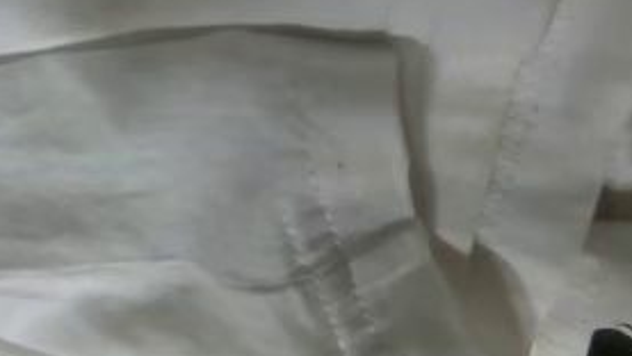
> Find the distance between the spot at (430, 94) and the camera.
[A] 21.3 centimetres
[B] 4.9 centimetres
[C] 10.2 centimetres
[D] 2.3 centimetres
[C]
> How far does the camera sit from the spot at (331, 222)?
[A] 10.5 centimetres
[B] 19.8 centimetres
[A]
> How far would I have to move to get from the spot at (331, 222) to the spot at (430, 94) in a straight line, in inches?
0.9 inches
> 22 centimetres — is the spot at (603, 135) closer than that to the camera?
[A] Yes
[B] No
[A]
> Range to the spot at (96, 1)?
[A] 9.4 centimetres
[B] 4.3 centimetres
[A]
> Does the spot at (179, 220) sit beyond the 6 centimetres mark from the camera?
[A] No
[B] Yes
[B]
